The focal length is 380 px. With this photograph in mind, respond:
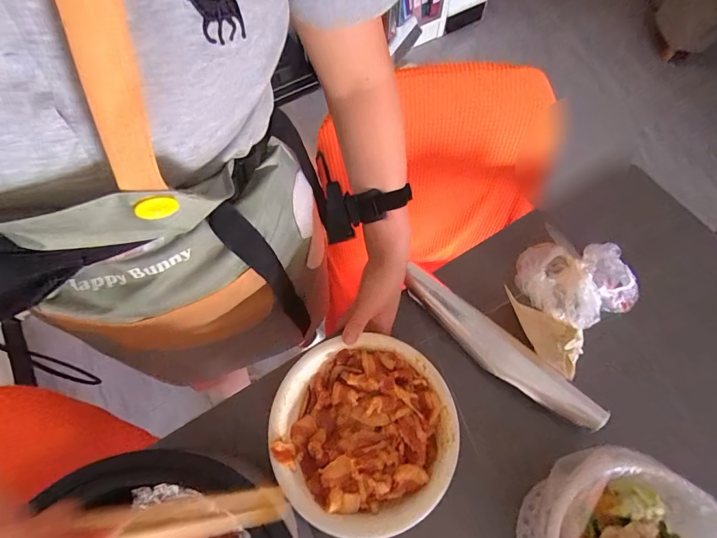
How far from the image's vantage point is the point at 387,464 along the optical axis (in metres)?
0.42

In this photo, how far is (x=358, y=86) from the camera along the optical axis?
1.251ft

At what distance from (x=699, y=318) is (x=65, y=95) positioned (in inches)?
38.91

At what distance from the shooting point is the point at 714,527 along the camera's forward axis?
330 mm

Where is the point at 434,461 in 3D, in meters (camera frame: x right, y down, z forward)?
(0.083, 0.208, 0.416)

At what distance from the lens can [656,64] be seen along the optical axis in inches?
68.36

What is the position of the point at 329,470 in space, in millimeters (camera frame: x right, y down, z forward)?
(-31, 214, 408)

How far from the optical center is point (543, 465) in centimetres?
50.0

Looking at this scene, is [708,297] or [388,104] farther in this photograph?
[708,297]

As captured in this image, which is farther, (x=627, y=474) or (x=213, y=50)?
(x=627, y=474)

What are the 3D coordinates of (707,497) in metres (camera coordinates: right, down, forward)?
(0.312, 0.204, 0.343)

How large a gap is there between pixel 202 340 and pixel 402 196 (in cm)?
33.5

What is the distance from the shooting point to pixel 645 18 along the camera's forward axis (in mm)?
1834

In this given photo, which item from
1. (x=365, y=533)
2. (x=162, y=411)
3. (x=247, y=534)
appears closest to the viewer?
(x=247, y=534)

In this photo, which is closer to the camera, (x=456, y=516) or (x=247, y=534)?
(x=247, y=534)

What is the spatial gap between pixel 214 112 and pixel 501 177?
0.53 meters

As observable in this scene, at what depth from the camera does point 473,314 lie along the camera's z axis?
510 millimetres

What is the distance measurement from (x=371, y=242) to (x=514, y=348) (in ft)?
0.75

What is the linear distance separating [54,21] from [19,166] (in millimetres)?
75

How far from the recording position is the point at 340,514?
394 millimetres

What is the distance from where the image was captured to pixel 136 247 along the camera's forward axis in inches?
13.73

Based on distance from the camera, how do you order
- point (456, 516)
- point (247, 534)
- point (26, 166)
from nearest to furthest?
point (26, 166), point (247, 534), point (456, 516)

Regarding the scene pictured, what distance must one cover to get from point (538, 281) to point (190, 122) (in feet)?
1.56
